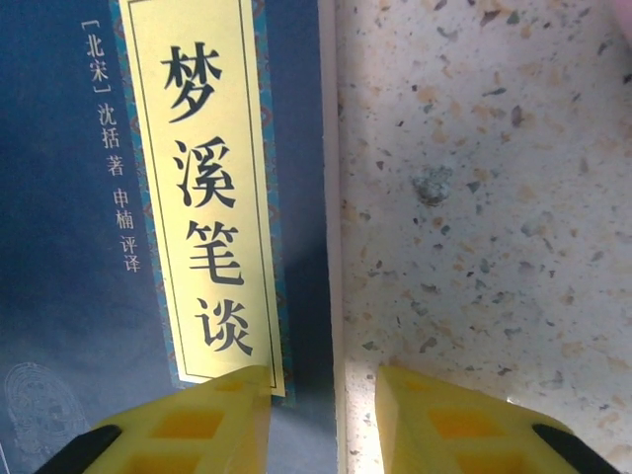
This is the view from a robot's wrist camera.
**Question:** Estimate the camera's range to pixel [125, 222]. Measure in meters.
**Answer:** About 0.094 meters.

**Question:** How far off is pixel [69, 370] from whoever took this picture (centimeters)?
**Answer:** Roughly 11.3 centimeters.

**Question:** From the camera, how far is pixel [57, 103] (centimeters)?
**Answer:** The camera is 9.1 centimeters from pixel [57, 103].

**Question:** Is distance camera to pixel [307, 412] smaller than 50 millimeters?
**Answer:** no

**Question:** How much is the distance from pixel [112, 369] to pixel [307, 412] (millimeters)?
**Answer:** It's about 57 millimeters.

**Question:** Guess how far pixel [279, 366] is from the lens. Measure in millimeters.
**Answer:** I'd estimate 92 millimeters.

